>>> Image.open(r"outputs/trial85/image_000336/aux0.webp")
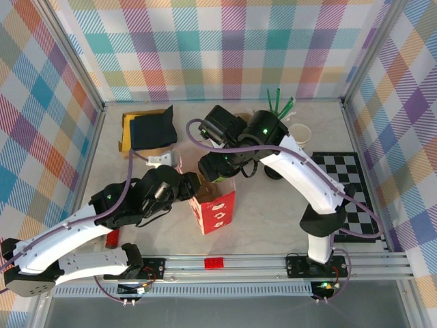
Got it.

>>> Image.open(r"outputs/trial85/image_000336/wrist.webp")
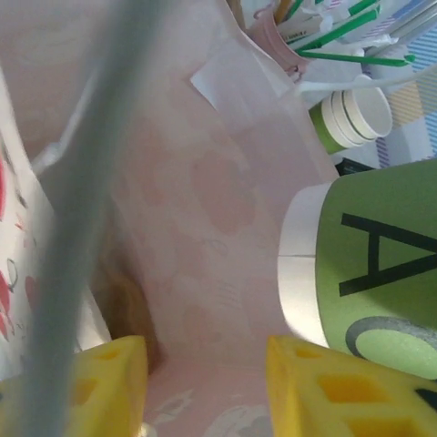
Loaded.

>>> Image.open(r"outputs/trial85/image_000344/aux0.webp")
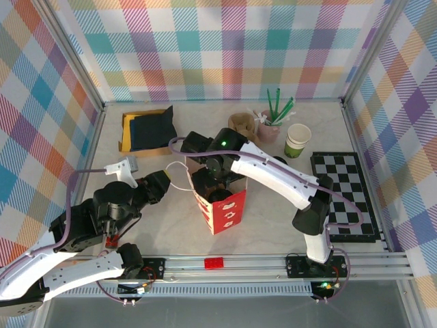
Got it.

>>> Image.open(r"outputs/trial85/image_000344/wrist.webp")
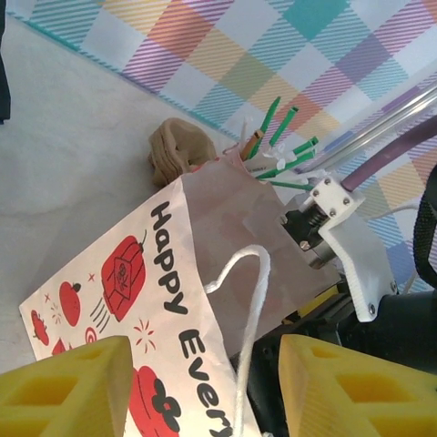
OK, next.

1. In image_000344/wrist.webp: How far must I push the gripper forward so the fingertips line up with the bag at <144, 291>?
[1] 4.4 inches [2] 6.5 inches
1
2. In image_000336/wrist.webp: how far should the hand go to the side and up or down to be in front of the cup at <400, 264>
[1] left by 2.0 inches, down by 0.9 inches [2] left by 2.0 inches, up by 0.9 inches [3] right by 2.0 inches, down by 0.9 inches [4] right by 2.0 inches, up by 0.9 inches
4
